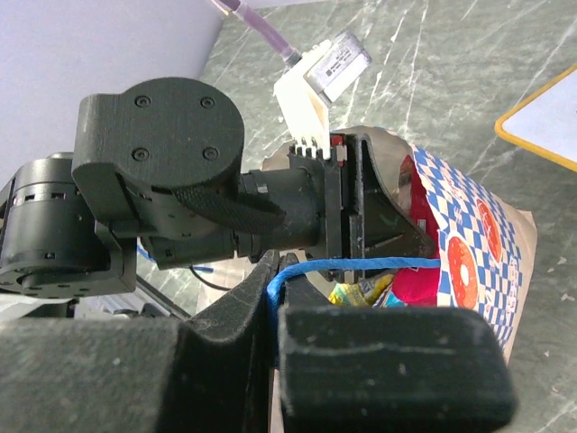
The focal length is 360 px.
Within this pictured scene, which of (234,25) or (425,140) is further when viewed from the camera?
(234,25)

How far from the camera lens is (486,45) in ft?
1.713

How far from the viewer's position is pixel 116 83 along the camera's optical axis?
31.15 inches

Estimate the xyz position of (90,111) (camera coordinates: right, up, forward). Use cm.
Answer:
(-8.2, 4.1, 14.0)

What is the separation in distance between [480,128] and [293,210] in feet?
1.303

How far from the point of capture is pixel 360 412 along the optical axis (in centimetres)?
3.5

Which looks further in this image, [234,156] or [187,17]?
[187,17]

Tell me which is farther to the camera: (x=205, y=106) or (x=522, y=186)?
(x=522, y=186)

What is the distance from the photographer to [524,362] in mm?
403

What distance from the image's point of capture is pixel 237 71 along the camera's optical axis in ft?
2.722

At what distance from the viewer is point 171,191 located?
141mm

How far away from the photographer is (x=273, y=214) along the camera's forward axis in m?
0.208

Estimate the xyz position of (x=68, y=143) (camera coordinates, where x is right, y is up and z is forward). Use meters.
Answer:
(-0.484, 0.150, 0.751)

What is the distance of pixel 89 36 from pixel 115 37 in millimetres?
54

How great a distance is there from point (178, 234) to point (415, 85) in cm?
51.7

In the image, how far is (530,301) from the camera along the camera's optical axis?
0.414 meters

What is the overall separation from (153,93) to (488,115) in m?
0.487
